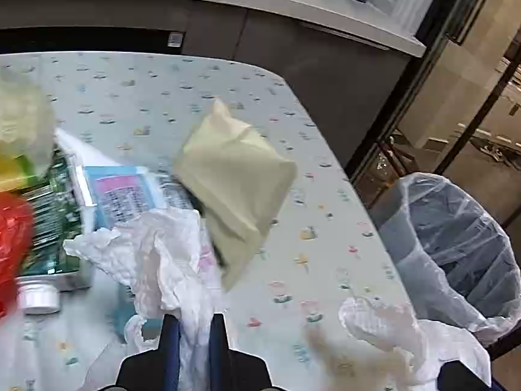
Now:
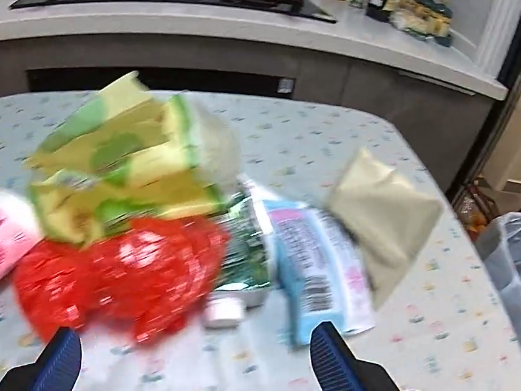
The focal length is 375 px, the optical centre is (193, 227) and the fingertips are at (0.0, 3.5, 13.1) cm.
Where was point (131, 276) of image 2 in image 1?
out of view
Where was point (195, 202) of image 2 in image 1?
[6, 177]
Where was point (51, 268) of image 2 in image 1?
out of view
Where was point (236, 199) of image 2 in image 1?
[56, 169]
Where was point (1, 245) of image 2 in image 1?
out of view
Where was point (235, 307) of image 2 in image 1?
[45, 294]
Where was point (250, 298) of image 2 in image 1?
[60, 282]
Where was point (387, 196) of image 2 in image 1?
[235, 158]
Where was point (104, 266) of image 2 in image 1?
out of view
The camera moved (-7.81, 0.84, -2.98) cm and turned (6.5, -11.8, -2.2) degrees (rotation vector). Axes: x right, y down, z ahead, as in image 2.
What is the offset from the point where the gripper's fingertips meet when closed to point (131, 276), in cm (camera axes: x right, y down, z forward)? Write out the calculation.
In image 1: out of view, so can't triangulate
Depth ≈ 22.1 cm
Right of the camera = (x - centre x) × depth / focal length = (131 - 193) × 22.1 / 375 = -3.7 cm
Down from the camera = (y - centre y) × depth / focal length = (276 - 227) × 22.1 / 375 = 2.9 cm
From the fingertips = (right, down, depth) - fingertips = (-3.7, 2.9, 22.1) - (0.0, 3.5, 13.1) = (-3.7, -0.6, 9.0) cm
Between the fingers? no
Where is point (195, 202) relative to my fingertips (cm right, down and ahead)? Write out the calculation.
In image 1: (6, 177)
Lens distortion: too large to triangulate
Depth ≈ 28.1 cm
Right of the camera = (x - centre x) × depth / focal length = (195 - 193) × 28.1 / 375 = 0.1 cm
Down from the camera = (y - centre y) × depth / focal length = (202 - 227) × 28.1 / 375 = -1.9 cm
From the fingertips = (right, down, depth) - fingertips = (0.1, -1.9, 28.1) - (0.0, 3.5, 13.1) = (0.1, -5.4, 15.0) cm
Between the fingers? no
